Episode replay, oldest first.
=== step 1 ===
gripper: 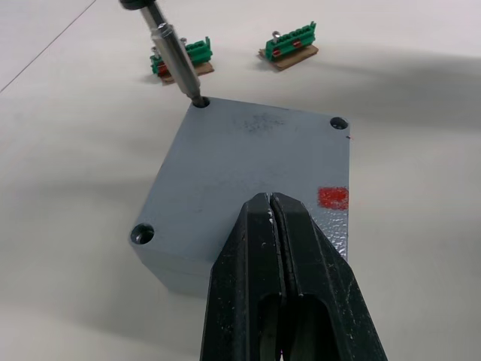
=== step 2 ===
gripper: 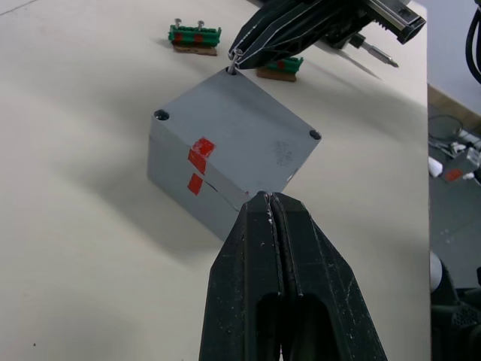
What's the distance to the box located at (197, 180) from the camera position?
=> Around 6.2 inches.
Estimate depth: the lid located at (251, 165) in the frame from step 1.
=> 4.6 inches or so.
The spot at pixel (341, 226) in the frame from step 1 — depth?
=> About 4.0 inches from the camera.
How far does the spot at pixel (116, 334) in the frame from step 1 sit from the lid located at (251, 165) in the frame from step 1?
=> That's roughly 3.7 inches.
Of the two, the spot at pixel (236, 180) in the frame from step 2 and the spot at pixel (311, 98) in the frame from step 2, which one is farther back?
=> the spot at pixel (311, 98) in the frame from step 2
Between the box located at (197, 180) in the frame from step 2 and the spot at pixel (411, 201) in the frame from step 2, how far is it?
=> Roughly 8.2 inches.
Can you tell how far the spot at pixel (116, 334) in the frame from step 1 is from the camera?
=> 5.0 inches.
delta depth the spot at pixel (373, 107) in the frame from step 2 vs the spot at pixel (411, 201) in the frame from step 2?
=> It's 2.6 inches deeper.
